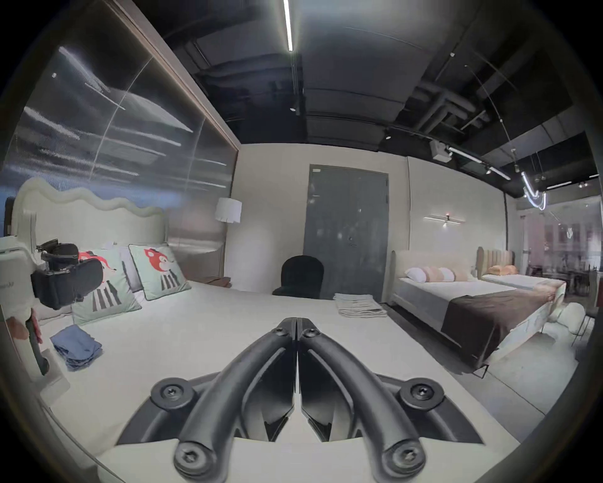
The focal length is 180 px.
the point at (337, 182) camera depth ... 2876 mm
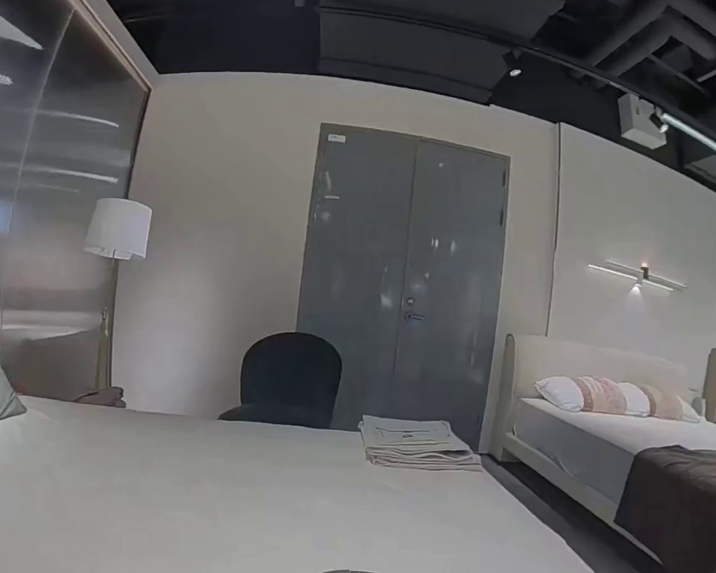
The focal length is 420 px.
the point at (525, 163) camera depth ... 3112 mm
